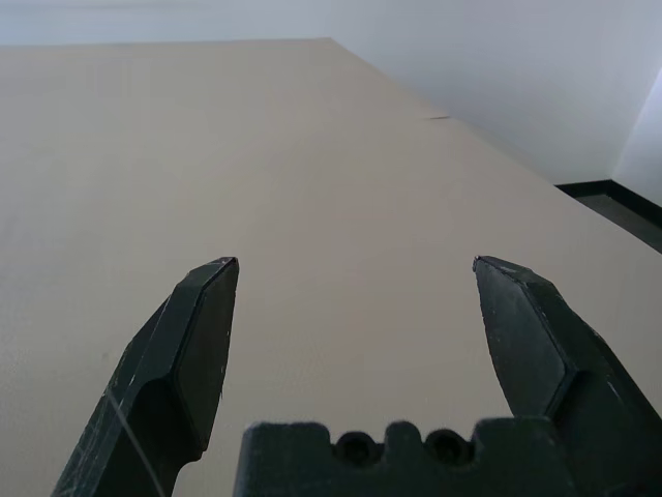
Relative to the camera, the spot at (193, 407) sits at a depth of 8cm.
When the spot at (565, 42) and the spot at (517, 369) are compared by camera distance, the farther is the spot at (565, 42).
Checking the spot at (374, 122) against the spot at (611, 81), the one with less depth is the spot at (374, 122).
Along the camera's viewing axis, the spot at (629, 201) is 168cm out.
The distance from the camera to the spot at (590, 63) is 116cm.
